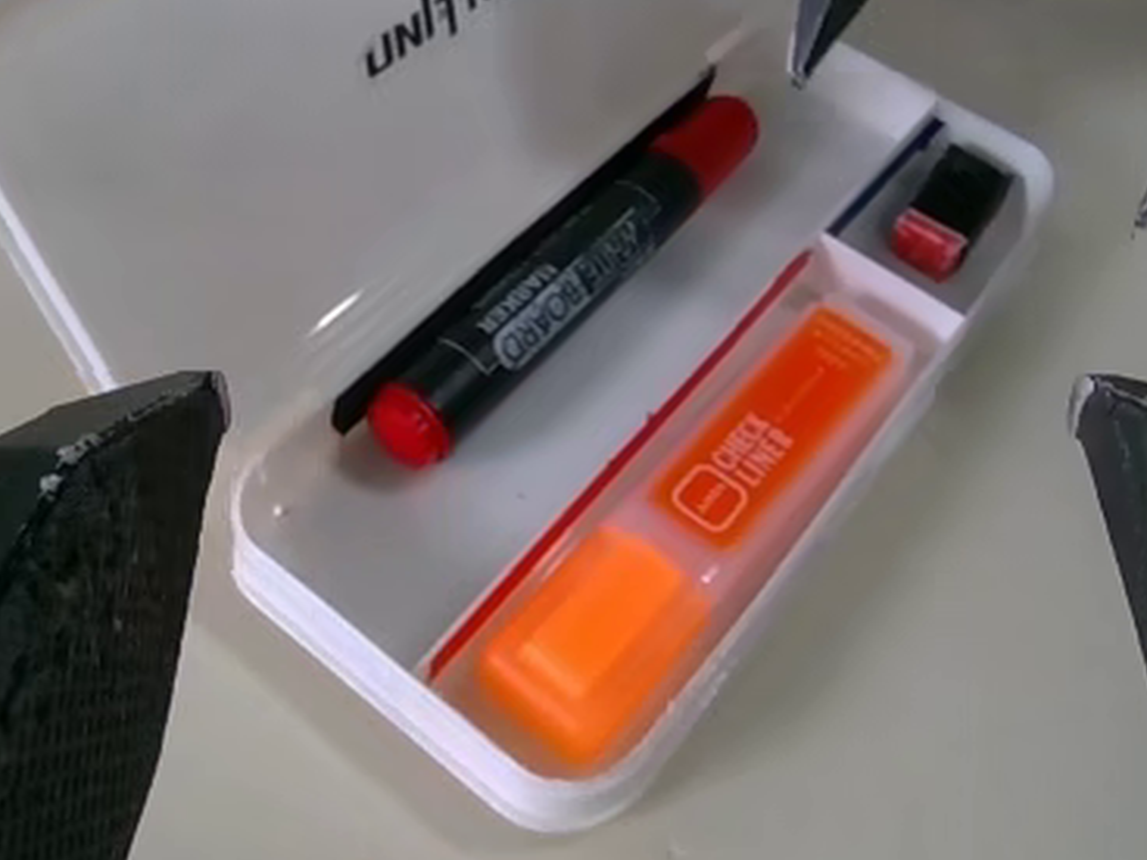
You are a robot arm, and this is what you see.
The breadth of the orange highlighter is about 3.1 centimetres.
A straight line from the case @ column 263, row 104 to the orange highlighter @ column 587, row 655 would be 10.8 centimetres long.
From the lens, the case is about 21.1 centimetres away.
